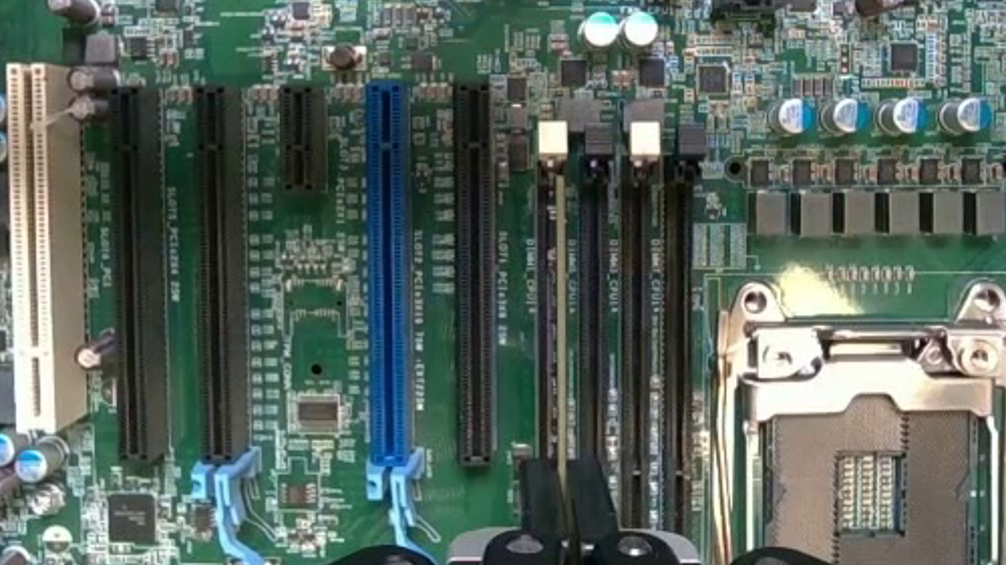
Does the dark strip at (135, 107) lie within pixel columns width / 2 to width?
no
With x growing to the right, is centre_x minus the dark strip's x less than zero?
no
